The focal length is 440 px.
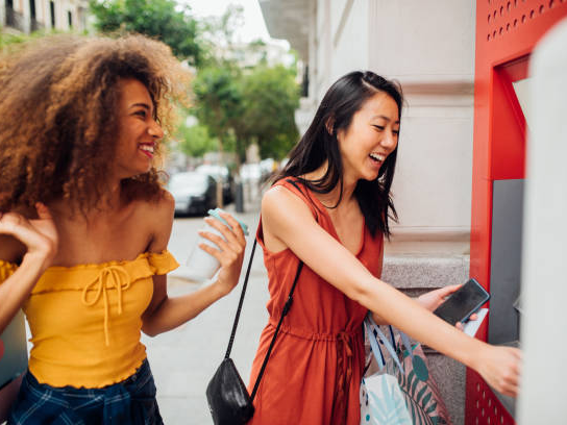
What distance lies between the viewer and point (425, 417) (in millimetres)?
1467

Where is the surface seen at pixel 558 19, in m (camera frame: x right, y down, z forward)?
(0.71, -0.50, 1.13)

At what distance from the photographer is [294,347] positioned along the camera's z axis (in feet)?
5.00

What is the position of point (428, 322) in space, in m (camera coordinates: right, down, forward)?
(0.36, 0.28, 1.09)

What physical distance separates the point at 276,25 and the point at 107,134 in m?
9.49

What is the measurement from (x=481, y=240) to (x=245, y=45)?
73.6 feet

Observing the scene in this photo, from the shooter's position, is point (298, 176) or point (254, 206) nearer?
point (298, 176)

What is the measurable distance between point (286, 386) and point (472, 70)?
5.83ft

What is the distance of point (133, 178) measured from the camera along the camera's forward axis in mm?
1550

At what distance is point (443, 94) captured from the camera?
2.23 meters

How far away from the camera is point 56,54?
49.6 inches

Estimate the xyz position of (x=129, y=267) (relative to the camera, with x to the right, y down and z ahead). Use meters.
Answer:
(-0.48, 0.17, 1.38)

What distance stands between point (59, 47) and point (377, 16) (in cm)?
154

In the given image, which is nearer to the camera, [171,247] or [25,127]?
[25,127]

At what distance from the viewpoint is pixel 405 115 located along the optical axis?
2217mm

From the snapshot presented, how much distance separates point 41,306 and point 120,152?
0.49m

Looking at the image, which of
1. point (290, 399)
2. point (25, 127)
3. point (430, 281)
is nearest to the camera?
point (25, 127)

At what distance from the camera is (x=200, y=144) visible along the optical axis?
4648 cm

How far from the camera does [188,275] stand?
1.34 metres

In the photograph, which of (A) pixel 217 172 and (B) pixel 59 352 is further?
(A) pixel 217 172

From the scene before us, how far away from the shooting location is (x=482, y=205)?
5.68 ft

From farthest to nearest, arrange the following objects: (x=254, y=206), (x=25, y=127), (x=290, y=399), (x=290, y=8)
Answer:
(x=254, y=206) → (x=290, y=8) → (x=290, y=399) → (x=25, y=127)

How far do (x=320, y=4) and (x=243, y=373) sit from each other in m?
5.36
